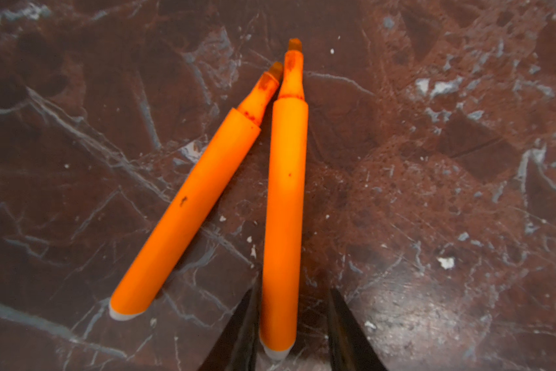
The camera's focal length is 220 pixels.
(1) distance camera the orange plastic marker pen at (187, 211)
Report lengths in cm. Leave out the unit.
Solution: 9.2
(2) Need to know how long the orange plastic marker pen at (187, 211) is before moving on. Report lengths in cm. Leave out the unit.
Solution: 12.3
